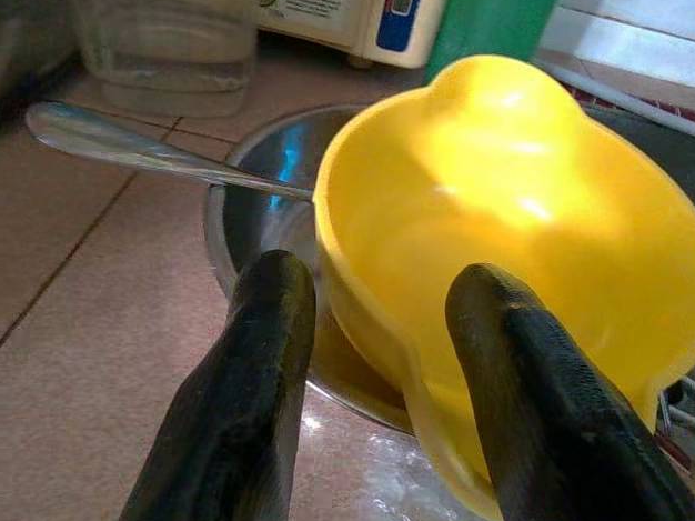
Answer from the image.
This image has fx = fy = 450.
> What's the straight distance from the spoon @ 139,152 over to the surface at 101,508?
10.0 centimetres
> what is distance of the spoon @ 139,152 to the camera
14.2 centimetres
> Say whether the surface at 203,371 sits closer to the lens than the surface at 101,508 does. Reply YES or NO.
YES
